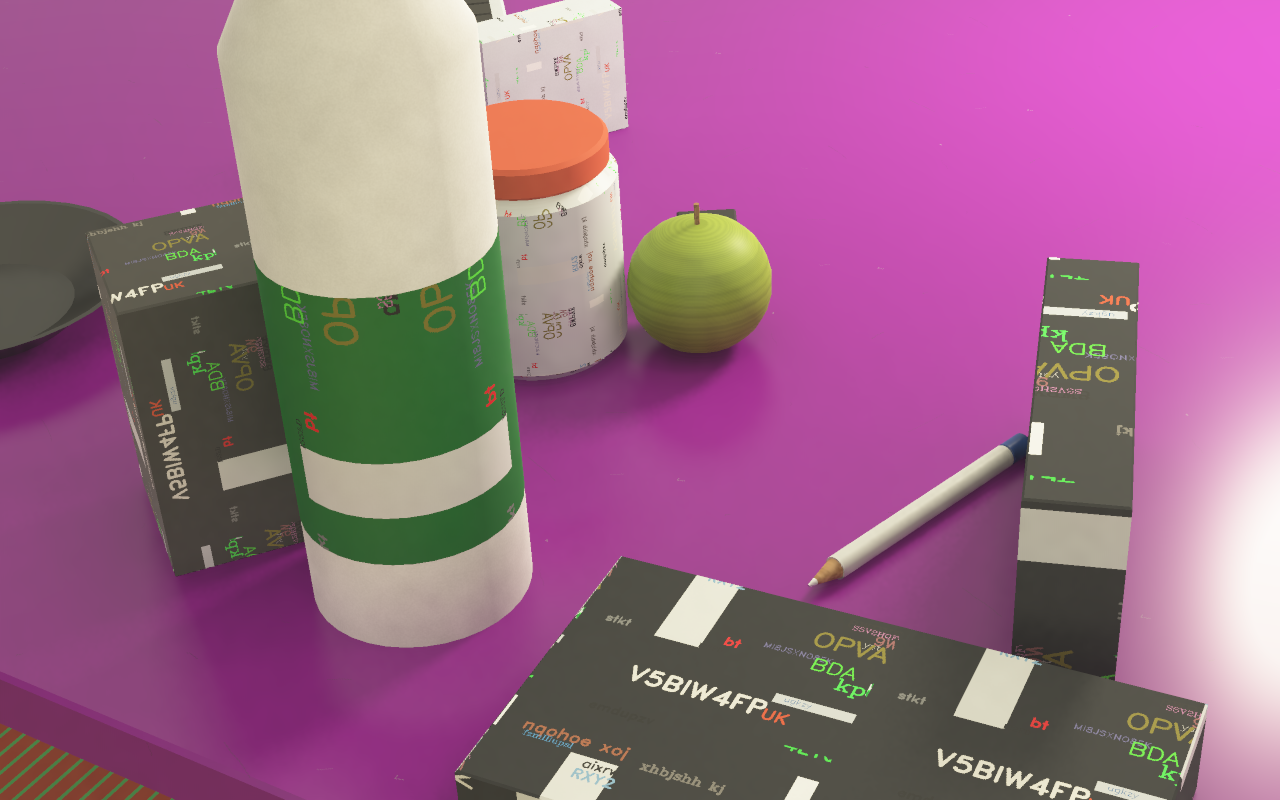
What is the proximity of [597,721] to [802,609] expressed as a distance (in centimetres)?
9.0

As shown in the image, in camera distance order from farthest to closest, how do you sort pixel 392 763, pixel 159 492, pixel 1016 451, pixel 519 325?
pixel 519 325 > pixel 1016 451 > pixel 159 492 > pixel 392 763

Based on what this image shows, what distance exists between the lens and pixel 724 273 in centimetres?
89.2

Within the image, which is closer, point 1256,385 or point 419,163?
point 419,163

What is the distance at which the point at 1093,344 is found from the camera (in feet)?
2.479

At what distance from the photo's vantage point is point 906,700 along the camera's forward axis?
0.664 metres

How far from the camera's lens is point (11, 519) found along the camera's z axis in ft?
2.777

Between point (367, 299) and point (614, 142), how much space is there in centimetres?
46.9

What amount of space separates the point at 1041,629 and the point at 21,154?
27.95 inches

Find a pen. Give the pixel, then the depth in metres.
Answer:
[922,510], 0.804 metres

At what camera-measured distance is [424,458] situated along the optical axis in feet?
2.349

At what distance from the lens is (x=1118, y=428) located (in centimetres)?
70.8

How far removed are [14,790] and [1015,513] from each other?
3.601ft

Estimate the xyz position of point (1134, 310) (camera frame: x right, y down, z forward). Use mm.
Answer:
(193, -35, 775)

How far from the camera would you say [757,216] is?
1.042 meters

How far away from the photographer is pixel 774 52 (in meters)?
1.221

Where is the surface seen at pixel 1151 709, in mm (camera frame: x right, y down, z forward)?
(169, 102, 654)

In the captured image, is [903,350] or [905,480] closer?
[905,480]
